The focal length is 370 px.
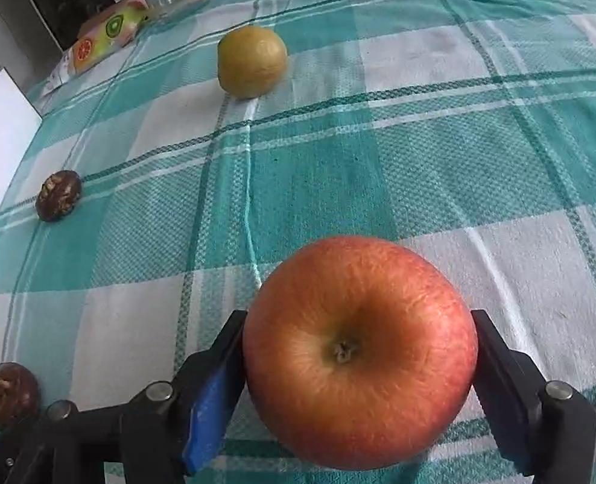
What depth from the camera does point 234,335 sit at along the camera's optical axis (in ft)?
0.35

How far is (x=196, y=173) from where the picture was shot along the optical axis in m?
0.21

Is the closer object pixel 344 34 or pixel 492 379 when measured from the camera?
pixel 492 379

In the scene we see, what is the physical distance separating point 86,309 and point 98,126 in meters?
0.20

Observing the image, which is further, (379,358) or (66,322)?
(66,322)

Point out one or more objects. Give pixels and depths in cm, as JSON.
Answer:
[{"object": "red apple", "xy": [359, 352], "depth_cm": 8.8}]

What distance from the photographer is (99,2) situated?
233.1 cm

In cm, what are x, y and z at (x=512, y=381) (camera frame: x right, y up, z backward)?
(4.9, -3.4, -7.2)

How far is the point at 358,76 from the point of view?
0.21 metres

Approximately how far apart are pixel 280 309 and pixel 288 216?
85mm

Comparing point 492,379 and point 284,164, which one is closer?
point 492,379

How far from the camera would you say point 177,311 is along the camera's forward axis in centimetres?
16.5

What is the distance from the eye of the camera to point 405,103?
19.0 cm

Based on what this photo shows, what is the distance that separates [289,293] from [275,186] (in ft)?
0.33

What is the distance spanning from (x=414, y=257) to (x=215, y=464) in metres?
0.11

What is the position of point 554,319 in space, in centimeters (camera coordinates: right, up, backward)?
(9.2, -3.0, -11.0)

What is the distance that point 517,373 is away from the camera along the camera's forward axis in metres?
0.07

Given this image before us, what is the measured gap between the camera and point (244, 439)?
12.5 cm
